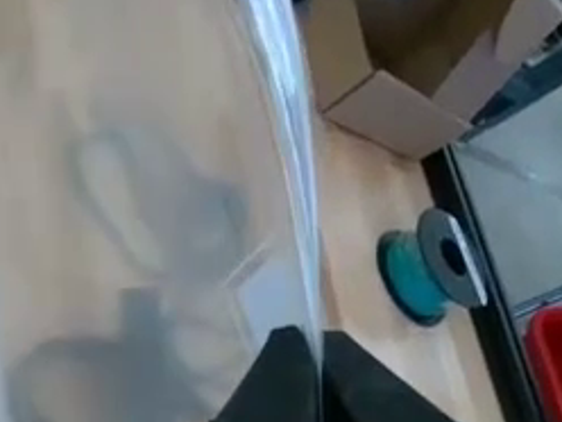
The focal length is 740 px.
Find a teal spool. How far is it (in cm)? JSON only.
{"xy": [418, 296], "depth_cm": 45.6}
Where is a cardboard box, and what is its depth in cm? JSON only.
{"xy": [418, 48], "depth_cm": 57.2}
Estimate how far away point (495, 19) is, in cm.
44.8
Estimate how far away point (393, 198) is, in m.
0.51
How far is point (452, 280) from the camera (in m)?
0.45
